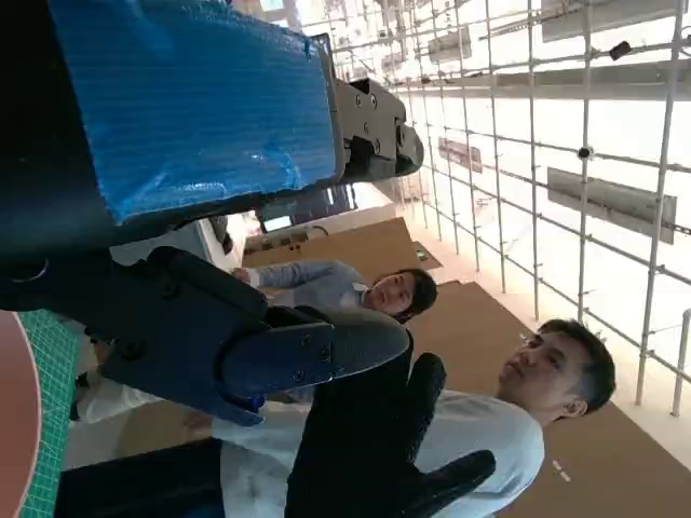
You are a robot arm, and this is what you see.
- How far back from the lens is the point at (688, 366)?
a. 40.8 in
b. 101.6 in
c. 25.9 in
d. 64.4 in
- b
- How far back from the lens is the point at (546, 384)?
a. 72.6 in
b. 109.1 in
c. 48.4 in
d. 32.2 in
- d
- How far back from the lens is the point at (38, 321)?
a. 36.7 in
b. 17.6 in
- b
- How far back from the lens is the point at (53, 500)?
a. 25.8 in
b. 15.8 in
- b
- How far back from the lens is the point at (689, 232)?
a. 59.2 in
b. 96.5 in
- b
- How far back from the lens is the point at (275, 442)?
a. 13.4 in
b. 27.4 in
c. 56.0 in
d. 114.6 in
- b
